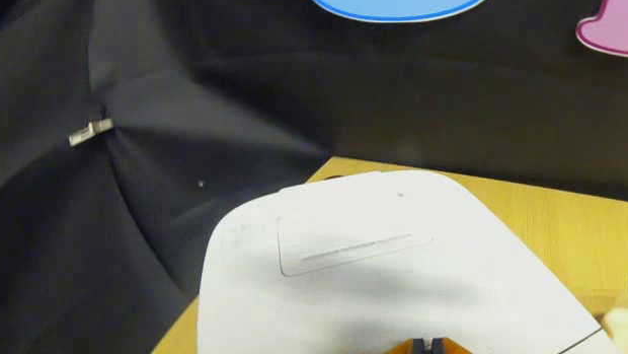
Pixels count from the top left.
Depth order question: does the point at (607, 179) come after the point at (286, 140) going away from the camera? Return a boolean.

False

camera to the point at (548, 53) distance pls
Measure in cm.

35.1

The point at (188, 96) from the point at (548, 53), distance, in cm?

71.1

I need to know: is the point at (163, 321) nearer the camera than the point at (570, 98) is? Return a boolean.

False

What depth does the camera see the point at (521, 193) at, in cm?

55.8

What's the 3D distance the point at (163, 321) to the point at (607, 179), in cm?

110.2

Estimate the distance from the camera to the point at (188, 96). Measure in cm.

70.2

